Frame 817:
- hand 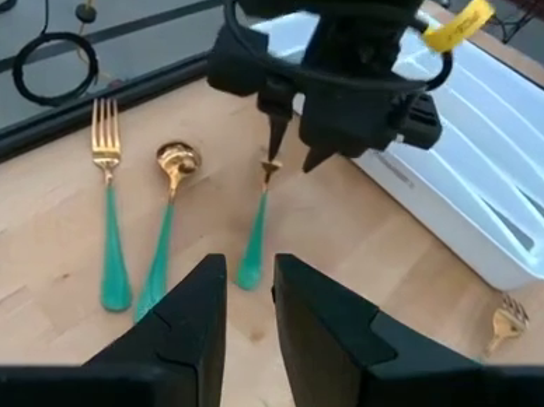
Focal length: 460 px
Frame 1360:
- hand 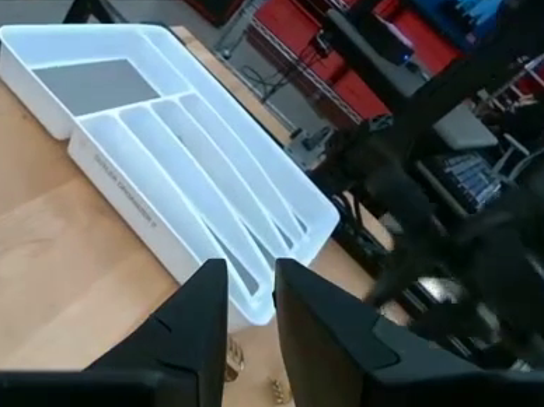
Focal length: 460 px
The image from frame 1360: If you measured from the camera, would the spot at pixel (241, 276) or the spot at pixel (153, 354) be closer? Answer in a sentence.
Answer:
The spot at pixel (153, 354) is nearer the lens.
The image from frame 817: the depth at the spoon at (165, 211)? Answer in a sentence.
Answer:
It's 15.0 inches away.
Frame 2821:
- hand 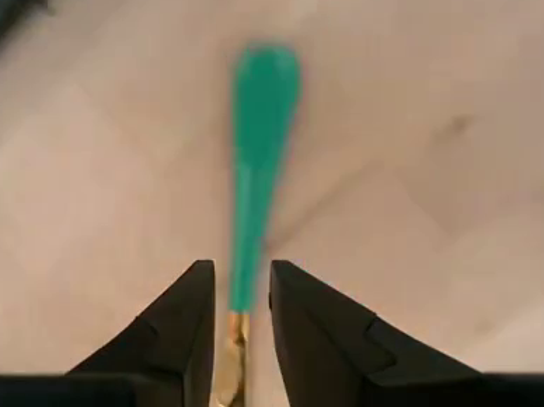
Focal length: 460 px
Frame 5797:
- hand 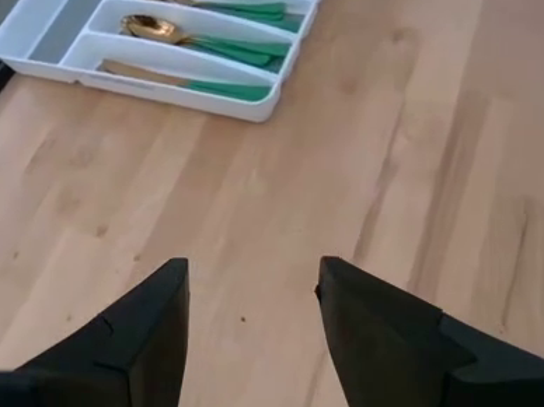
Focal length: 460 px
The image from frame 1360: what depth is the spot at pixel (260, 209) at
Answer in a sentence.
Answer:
I'd estimate 21.4 inches.
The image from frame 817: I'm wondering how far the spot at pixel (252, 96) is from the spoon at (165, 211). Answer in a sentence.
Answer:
That's roughly 7.9 inches.
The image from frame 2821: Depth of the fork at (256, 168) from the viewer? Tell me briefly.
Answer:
Somewhere near 6.2 inches.
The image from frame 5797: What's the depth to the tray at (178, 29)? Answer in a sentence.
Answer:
The camera is 20.7 inches from the tray at (178, 29).
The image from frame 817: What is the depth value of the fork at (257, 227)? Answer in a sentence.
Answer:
The fork at (257, 227) sits about 15.9 inches away.
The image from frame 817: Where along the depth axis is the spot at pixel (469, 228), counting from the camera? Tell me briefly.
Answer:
Roughly 17.0 inches.
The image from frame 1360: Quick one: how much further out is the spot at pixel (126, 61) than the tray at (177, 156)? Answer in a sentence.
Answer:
That's about 4.2 inches.
